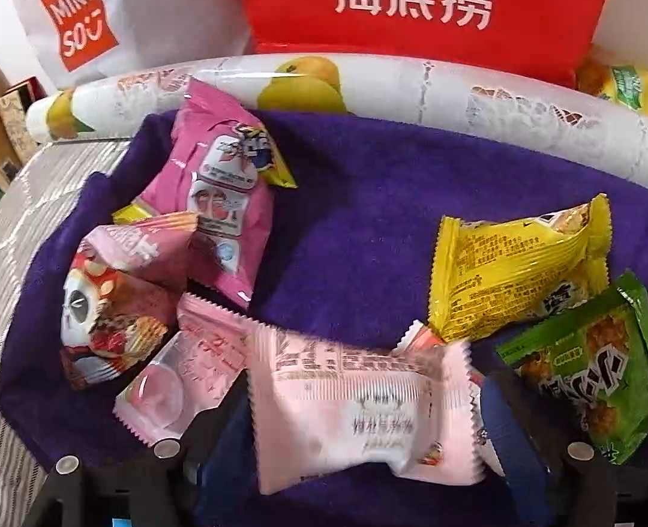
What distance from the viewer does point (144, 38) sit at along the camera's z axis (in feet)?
0.70

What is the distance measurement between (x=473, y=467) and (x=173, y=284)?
0.14 meters

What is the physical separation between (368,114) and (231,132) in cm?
7.5

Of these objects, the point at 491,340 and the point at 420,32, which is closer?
the point at 491,340

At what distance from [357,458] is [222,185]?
0.395ft

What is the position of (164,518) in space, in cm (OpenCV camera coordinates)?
(-3.2, 4.7, 5.3)

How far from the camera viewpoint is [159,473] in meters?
0.07

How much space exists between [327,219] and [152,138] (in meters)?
0.13

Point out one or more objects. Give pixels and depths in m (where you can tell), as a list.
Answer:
- pink bag (223, 190): 0.157 m
- fruit-print roll (487, 106): 0.160 m
- yellow packet (517, 268): 0.120 m
- pale pink snack packet (355, 382)
- purple towel (367, 232): 0.188 m
- panda packet (109, 310): 0.131 m

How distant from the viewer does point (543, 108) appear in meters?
0.15

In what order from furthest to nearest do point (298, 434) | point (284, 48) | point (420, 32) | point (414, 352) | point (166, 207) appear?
point (284, 48) → point (420, 32) → point (166, 207) → point (414, 352) → point (298, 434)

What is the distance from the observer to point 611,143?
14.2 centimetres

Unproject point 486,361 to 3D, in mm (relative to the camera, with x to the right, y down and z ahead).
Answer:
(69, 42, 143)

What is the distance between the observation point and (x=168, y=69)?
212mm

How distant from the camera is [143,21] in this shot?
20.2cm

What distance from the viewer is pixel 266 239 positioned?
174 mm

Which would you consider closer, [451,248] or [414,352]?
[414,352]

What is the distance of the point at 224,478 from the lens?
0.07 metres
